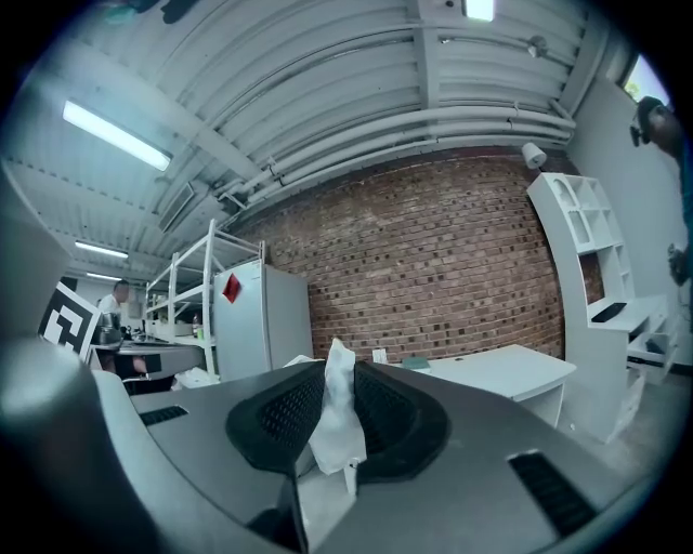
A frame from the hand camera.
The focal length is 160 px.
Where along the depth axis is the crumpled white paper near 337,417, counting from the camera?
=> 9.2 cm
